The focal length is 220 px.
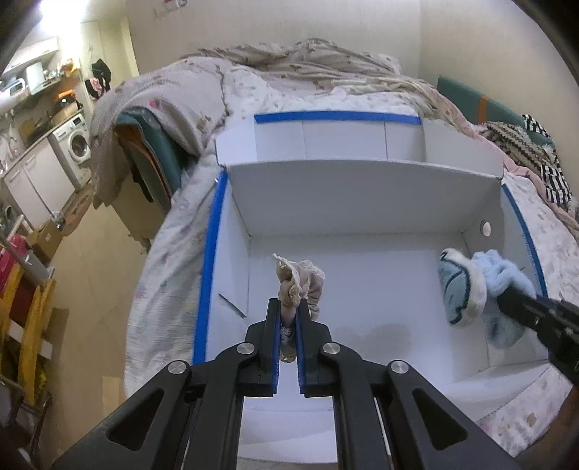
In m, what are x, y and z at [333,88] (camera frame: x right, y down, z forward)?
(0.239, -0.816, 0.923)

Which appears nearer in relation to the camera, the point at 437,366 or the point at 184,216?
the point at 437,366

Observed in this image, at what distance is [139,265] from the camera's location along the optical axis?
0.927 m

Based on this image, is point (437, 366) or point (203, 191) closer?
point (437, 366)

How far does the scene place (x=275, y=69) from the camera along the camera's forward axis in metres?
1.017

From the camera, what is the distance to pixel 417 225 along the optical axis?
10.32 inches

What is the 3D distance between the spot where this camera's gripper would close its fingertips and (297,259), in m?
0.146

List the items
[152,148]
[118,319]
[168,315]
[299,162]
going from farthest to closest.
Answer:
[118,319] → [152,148] → [168,315] → [299,162]

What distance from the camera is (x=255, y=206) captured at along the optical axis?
0.237m

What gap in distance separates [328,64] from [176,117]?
1.073 metres

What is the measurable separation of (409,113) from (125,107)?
93.5 cm

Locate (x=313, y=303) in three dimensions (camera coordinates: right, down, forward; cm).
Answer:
(1.6, 3.4, 13.1)

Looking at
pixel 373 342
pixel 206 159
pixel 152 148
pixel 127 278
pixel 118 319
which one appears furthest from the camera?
pixel 127 278

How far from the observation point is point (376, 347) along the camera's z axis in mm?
215

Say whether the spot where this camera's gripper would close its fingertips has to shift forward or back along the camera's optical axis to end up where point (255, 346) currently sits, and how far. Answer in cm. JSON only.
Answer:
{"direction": "back", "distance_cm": 5.1}

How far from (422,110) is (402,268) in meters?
0.941

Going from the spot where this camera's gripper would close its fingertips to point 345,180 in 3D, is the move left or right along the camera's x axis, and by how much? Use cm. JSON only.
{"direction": "right", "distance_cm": 5.6}

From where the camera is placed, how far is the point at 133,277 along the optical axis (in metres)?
0.890

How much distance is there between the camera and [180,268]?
29.6cm

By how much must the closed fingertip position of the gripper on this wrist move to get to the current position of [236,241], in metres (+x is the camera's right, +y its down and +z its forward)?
(-0.052, -0.040, 0.096)

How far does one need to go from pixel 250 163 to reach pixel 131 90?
64.3 centimetres

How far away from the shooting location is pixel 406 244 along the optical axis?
27.3cm

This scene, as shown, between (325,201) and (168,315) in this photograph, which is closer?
(325,201)

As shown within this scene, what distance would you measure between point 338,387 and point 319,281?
70 mm

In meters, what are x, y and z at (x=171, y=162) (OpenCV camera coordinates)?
(-0.260, -0.189, 0.430)

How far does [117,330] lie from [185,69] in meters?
1.151

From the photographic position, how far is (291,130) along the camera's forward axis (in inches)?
14.61
